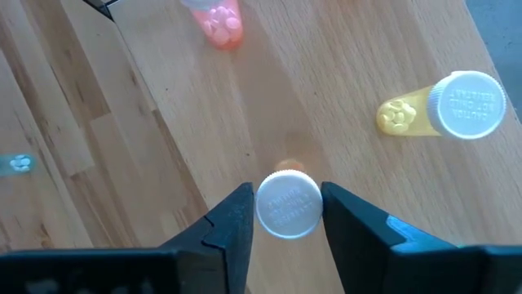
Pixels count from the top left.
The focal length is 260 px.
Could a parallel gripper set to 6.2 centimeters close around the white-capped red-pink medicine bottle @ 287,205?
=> Yes.
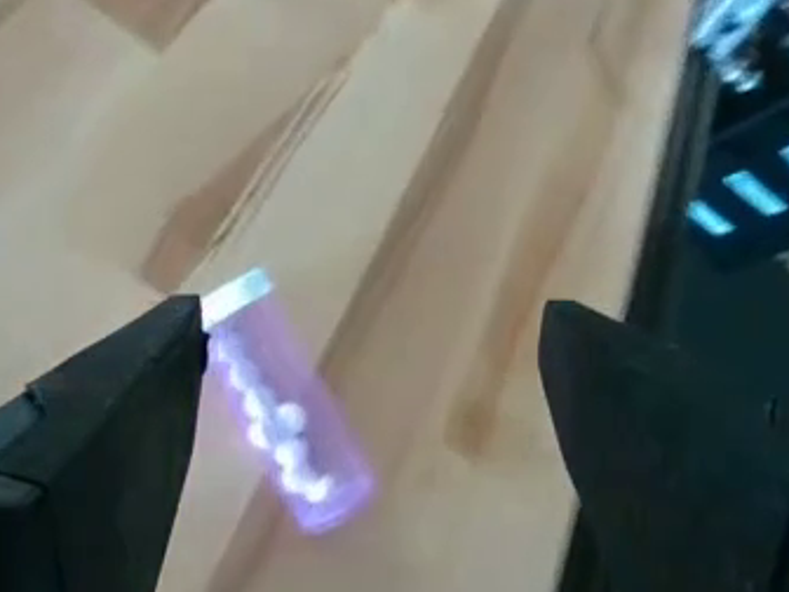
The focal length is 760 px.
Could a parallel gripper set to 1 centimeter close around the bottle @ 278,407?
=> No.
